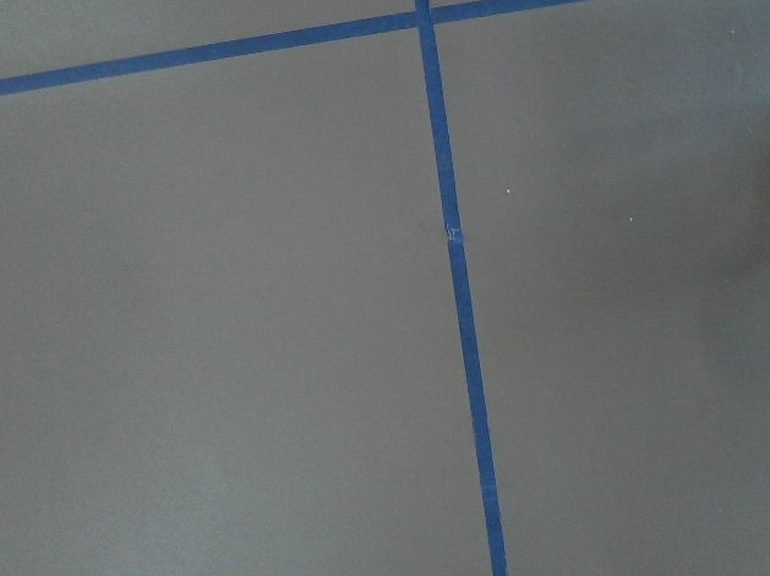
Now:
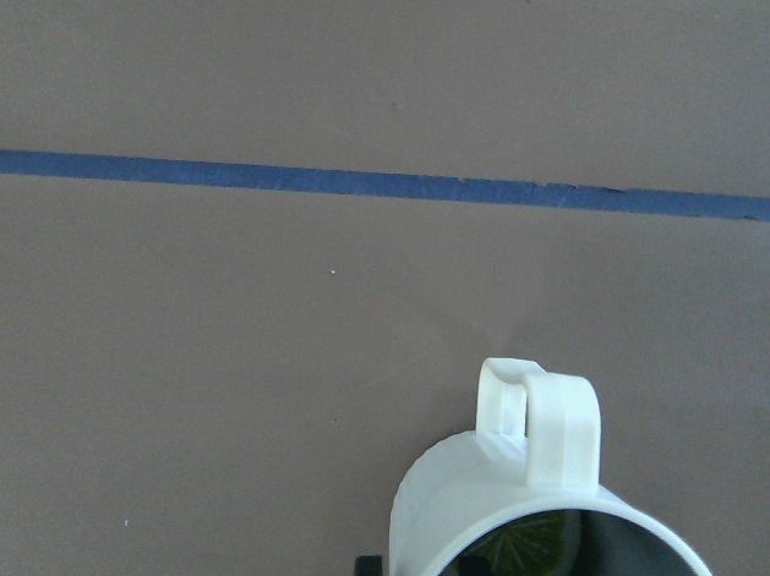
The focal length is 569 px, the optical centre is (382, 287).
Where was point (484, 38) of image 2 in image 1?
out of view
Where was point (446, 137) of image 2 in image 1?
out of view
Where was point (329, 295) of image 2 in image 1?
[729, 49]
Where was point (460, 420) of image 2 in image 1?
out of view
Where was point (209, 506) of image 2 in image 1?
[676, 202]
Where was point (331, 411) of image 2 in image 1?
[743, 125]
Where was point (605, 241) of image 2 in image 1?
out of view
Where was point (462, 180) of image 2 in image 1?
out of view
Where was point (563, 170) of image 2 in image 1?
out of view
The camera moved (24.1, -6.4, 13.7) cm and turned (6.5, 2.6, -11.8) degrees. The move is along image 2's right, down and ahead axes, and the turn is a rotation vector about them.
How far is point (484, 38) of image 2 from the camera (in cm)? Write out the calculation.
In image 1: out of view, so can't triangulate
Depth by eye ≈ 23.9 cm
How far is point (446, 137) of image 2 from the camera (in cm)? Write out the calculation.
In image 1: out of view, so can't triangulate
Depth by eye ≈ 23.7 cm
